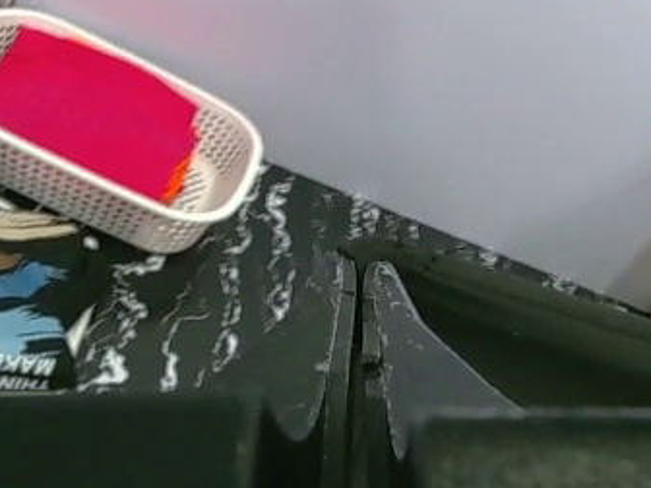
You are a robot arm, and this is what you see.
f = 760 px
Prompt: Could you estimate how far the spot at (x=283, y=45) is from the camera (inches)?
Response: The camera is 37.2 in from the spot at (x=283, y=45).

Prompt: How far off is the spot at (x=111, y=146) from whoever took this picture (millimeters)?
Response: Estimated at 847 mm.

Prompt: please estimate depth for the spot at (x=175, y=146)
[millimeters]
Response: About 896 mm.

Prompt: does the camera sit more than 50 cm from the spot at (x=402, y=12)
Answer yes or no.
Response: Yes

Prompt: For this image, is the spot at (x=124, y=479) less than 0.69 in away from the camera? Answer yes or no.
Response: No

